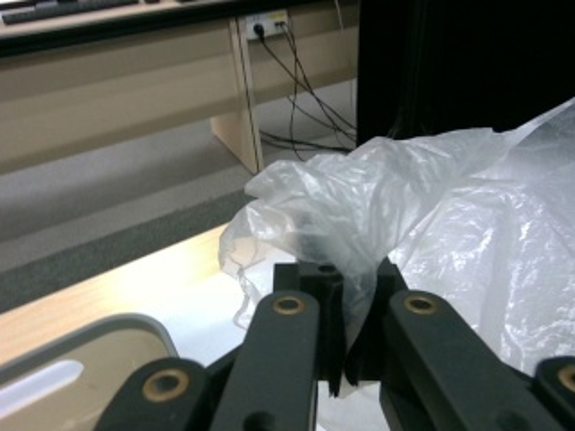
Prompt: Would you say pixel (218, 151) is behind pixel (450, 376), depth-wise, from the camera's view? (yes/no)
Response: Yes.

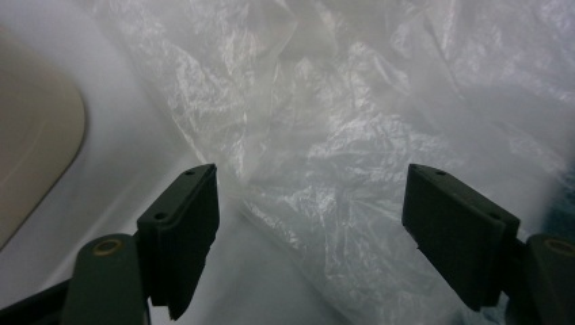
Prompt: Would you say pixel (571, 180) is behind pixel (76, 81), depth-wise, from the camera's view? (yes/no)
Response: No.

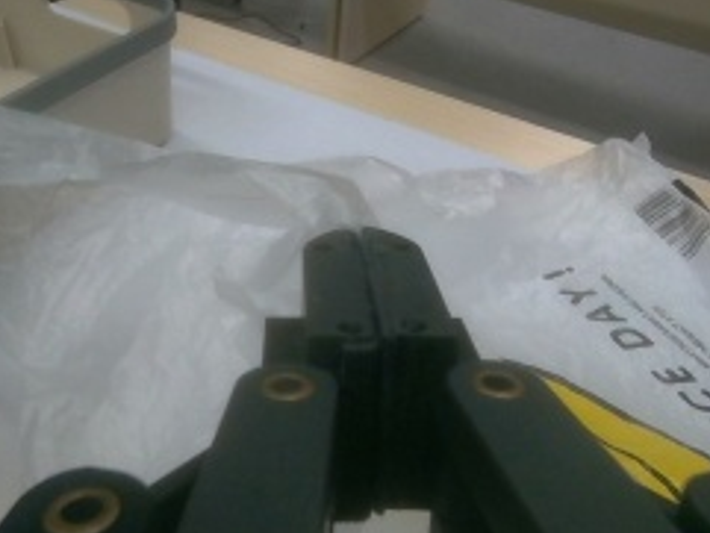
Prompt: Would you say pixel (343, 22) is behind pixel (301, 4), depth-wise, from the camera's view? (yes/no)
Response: No.

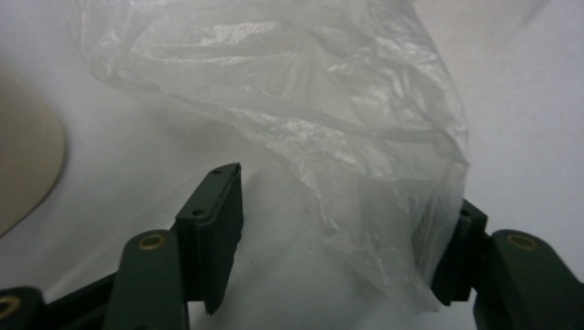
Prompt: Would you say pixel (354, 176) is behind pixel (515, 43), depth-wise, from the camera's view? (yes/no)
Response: No.

